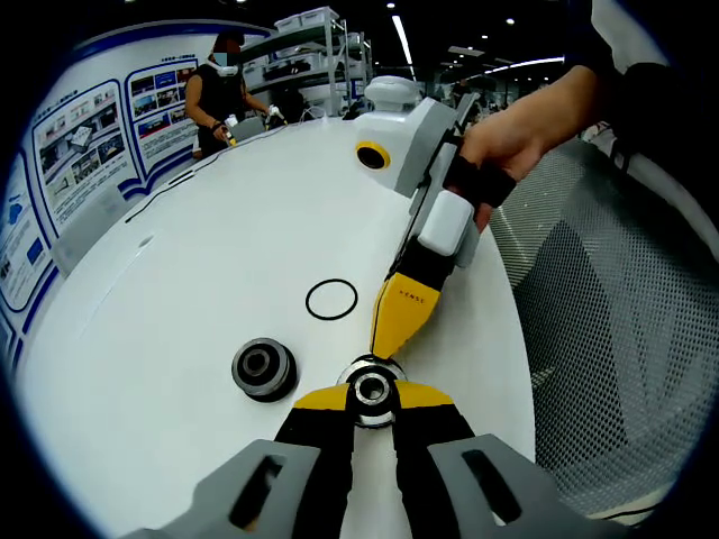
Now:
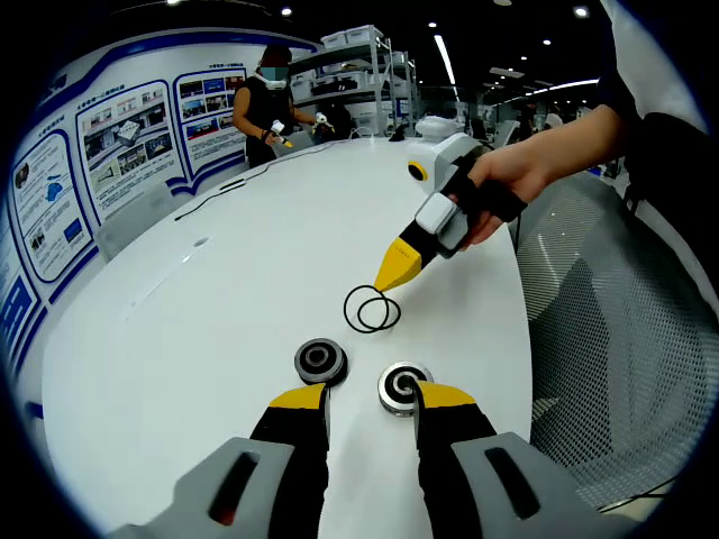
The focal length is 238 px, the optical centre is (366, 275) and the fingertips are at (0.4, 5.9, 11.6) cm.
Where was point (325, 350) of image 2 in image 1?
[265, 354]
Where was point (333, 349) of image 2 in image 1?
[275, 352]
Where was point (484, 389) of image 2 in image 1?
[468, 387]
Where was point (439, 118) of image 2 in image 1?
[400, 79]
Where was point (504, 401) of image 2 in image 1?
[497, 401]
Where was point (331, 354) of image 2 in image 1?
[273, 358]
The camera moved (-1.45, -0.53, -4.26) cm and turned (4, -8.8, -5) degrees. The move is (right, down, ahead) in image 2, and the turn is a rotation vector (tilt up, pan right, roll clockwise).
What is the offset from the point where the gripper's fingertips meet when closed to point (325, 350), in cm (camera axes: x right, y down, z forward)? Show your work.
Match in image 1: (265, 354)
Lens distortion: too large to triangulate
Depth by eye ≈ 18.5 cm
Right of the camera ≈ -3.4 cm
Down from the camera ≈ 6.2 cm
Offset = (right, down, depth) − fingertips = (-3.4, 6.2, 18.5) − (0.4, 5.9, 11.6) = (-3.8, 0.3, 6.9) cm
Between the fingers? no
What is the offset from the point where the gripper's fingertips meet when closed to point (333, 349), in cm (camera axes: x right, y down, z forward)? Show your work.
Match in image 1: (275, 352)
Lens distortion: too large to triangulate
Depth by eye ≈ 18.9 cm
Right of the camera ≈ -2.8 cm
Down from the camera ≈ 6.2 cm
Offset = (right, down, depth) − fingertips = (-2.8, 6.2, 18.9) − (0.4, 5.9, 11.6) = (-3.2, 0.3, 7.3) cm
Between the fingers? no
